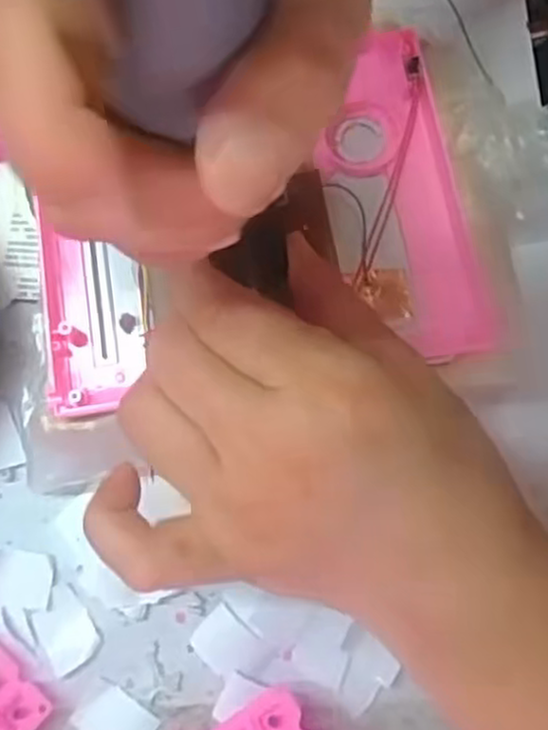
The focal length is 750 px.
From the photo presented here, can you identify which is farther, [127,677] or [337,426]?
[127,677]

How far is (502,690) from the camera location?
8.88 inches

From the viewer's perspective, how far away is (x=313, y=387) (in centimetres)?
20.5

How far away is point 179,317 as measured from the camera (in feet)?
0.709

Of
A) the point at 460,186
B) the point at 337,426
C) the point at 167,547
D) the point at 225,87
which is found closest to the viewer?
the point at 225,87

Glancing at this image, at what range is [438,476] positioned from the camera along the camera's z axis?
20.8cm

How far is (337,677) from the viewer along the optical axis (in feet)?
1.006

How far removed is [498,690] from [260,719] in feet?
0.317

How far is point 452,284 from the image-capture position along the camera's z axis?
11.53 inches

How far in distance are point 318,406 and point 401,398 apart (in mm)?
24

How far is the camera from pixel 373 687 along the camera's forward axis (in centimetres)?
30.5

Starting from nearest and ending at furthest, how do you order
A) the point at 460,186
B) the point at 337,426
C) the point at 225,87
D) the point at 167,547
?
1. the point at 225,87
2. the point at 337,426
3. the point at 167,547
4. the point at 460,186

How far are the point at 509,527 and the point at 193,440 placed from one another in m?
0.087

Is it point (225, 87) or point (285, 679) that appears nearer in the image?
point (225, 87)

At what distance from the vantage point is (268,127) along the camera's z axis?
0.408ft

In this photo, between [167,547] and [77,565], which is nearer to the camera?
[167,547]

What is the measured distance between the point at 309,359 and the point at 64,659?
0.176 metres

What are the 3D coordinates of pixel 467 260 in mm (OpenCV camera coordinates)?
(74, -42, 294)

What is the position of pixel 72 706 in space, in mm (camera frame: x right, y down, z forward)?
(-78, 126, 307)

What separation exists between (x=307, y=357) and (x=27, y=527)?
16.6cm

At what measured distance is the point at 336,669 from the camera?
0.307 m

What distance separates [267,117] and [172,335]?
10.2 centimetres

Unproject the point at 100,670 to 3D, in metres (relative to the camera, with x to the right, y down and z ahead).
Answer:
(-0.067, 0.114, 0.308)
